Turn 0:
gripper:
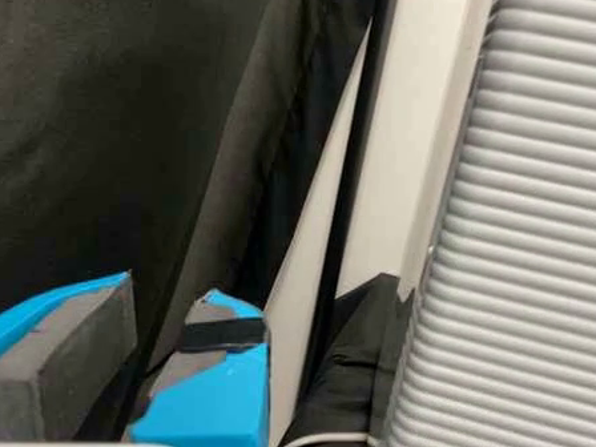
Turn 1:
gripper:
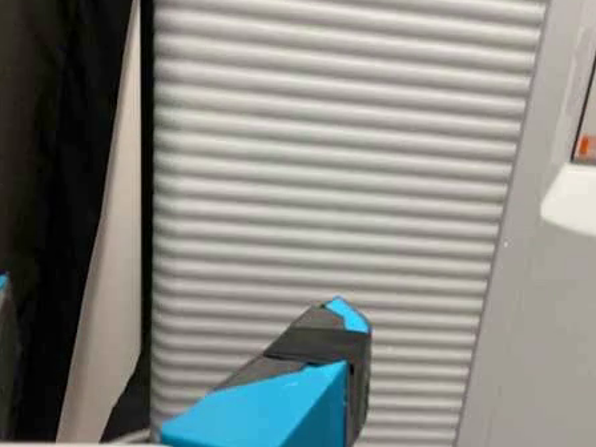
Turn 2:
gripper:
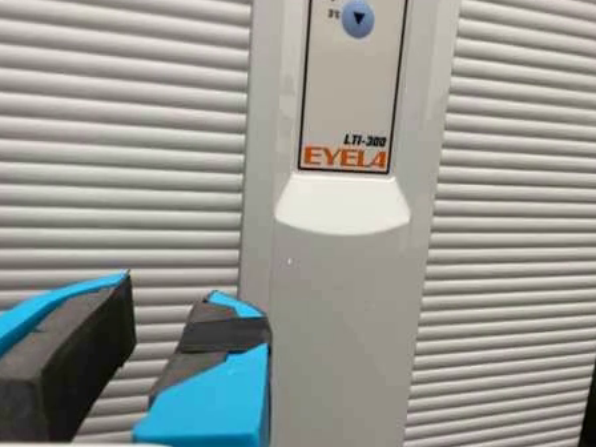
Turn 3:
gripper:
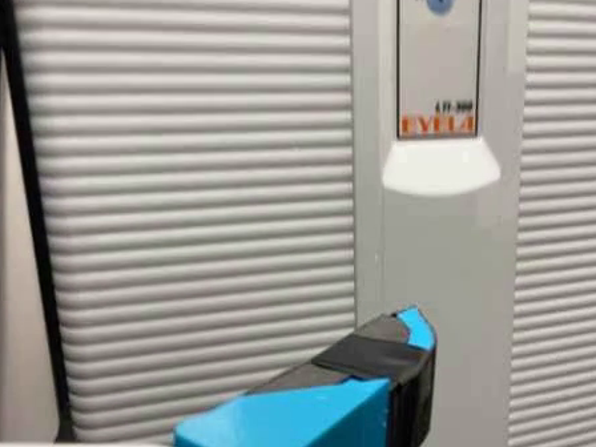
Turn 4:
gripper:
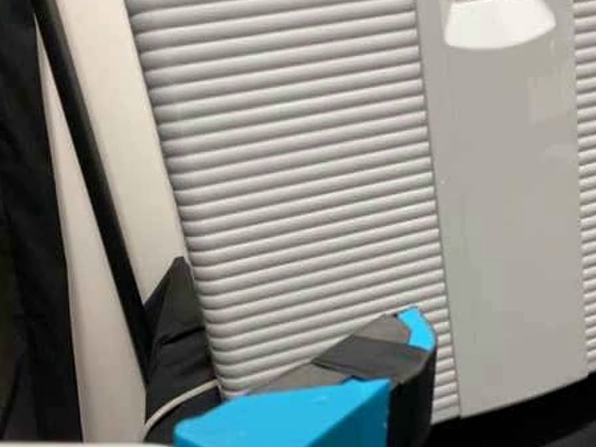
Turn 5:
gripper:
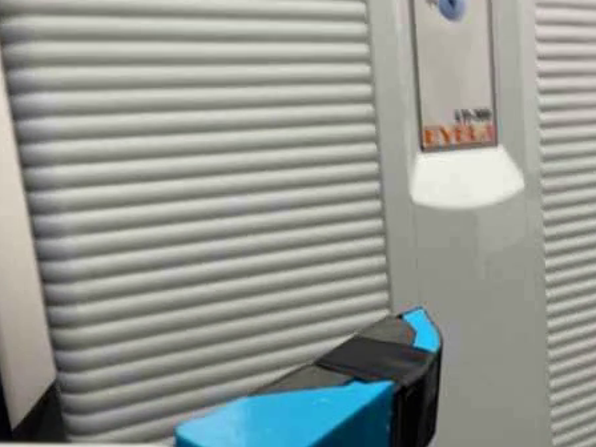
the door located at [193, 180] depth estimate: 20.5 centimetres
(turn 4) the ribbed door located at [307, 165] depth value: 27.5 centimetres
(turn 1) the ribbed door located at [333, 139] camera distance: 19.8 centimetres
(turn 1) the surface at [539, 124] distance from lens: 19.9 centimetres
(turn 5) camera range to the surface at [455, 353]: 24.8 centimetres
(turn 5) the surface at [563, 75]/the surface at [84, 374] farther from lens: the surface at [563, 75]
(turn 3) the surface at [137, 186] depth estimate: 23.4 centimetres
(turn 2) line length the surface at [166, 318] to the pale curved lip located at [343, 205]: 8.2 centimetres
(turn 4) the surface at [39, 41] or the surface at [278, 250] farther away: the surface at [39, 41]
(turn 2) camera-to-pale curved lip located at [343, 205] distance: 23.9 centimetres
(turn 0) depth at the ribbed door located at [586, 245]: 23.0 centimetres
